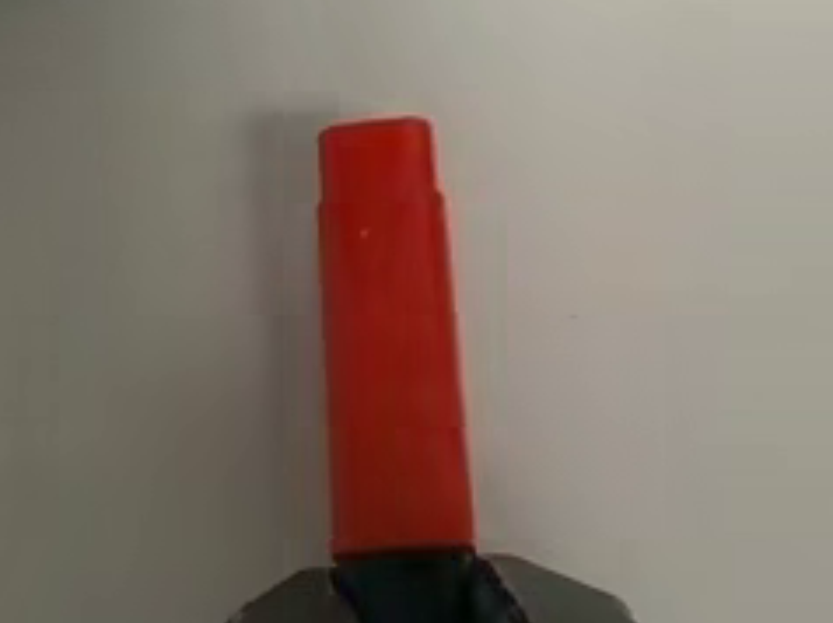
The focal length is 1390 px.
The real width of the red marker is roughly 10 mm.
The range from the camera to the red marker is 103 mm.
